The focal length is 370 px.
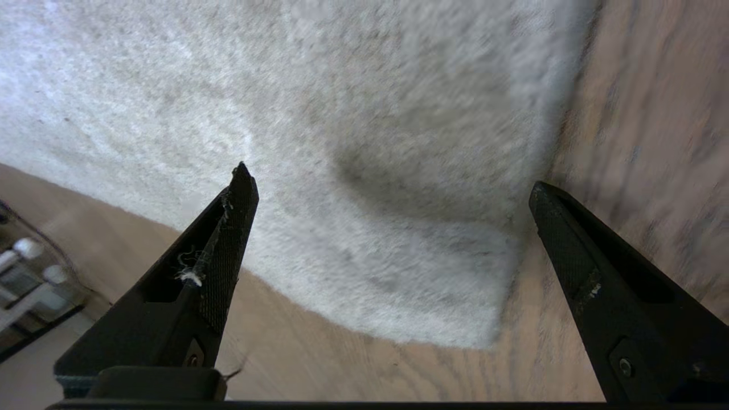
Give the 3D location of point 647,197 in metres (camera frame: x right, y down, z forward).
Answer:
(0.097, -0.005, 0.125)

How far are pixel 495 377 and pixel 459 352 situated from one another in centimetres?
3.4

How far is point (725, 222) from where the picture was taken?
0.12 metres

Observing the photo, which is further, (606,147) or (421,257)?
(421,257)

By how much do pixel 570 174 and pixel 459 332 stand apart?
13.8 centimetres

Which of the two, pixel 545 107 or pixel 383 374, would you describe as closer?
pixel 545 107

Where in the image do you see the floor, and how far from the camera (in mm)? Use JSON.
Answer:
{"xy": [655, 114], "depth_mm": 106}

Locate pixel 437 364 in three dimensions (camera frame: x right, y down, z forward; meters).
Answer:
(0.061, 0.130, 0.310)

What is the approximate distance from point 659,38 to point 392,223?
0.424 feet

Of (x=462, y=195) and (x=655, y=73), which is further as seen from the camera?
(x=462, y=195)

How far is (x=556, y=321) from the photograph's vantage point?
195 millimetres

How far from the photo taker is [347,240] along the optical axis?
0.22m

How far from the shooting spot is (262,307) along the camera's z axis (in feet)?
1.39

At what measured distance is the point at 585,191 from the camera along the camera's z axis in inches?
5.26

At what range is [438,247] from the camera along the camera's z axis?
19.2cm

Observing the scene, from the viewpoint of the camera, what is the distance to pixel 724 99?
96 millimetres

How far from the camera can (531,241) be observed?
166 mm
